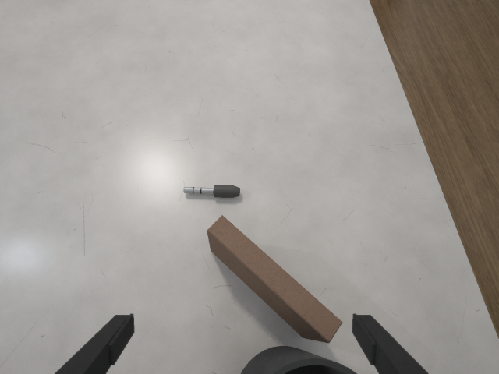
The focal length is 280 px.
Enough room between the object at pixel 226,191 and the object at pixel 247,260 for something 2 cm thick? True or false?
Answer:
true
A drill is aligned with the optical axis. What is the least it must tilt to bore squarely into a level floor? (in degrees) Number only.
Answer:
26
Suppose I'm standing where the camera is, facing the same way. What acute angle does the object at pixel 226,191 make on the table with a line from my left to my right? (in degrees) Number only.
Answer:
0
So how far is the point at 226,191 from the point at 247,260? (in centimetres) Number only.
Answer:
10
